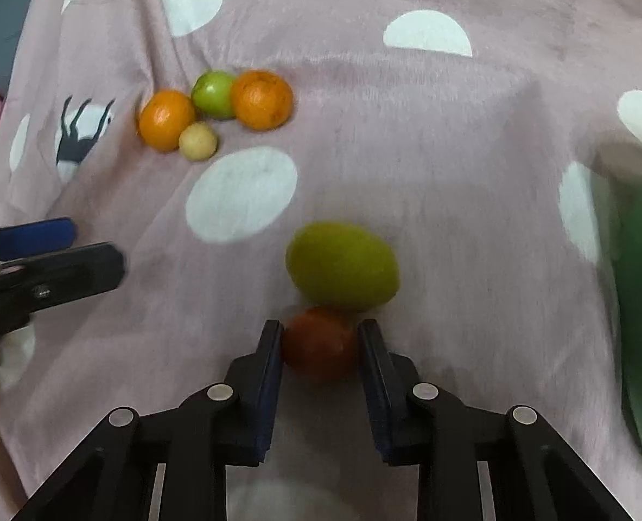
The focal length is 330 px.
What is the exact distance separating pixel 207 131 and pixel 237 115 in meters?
0.022

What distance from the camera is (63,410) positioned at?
0.109 metres

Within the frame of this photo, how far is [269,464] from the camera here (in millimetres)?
106

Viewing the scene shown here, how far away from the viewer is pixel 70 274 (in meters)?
0.090

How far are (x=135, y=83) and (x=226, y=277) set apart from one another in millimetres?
187

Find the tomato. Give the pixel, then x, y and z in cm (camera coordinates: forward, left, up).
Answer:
(320, 346), at (10.6, 0.0, -2.8)

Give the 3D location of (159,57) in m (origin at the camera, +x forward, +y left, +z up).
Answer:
(0.209, 0.131, 0.161)

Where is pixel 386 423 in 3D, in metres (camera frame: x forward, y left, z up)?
(0.072, -0.015, -0.039)

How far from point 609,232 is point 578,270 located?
3.1cm

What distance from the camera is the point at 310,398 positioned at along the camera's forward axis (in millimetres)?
119

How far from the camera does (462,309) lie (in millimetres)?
122

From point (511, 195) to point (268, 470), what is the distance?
15.0 cm

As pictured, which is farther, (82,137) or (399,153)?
(82,137)

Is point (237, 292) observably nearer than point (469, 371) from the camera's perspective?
No

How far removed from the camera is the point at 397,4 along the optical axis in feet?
0.647

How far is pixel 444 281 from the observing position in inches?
5.17

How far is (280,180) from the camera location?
0.599 feet
